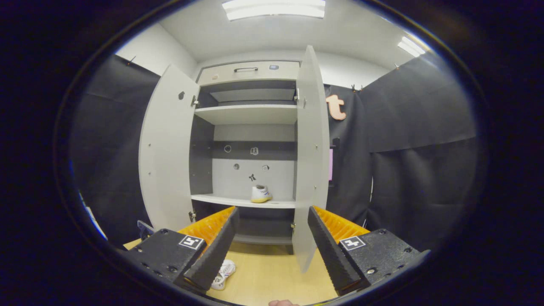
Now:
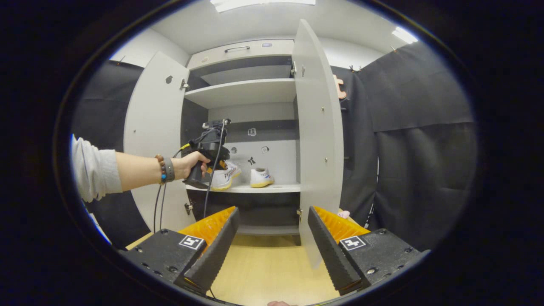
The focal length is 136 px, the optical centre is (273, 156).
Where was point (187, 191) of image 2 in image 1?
[191, 201]
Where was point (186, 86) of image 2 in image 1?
[196, 102]
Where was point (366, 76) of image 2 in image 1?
[366, 96]
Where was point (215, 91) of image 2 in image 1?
[223, 111]
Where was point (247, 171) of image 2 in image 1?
[248, 187]
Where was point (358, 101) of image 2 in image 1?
[356, 121]
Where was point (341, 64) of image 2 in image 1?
[344, 83]
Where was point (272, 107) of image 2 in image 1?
[275, 128]
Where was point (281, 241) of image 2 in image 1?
[275, 250]
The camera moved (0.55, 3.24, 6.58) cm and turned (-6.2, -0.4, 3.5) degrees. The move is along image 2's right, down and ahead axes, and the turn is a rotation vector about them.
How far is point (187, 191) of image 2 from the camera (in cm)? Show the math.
In image 1: (191, 201)
Lens distortion: too large to triangulate
Depth by eye ≈ 46.7 cm
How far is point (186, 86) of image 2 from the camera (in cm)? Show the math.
In image 1: (196, 102)
Lens distortion: too large to triangulate
Depth by eye ≈ 42.7 cm
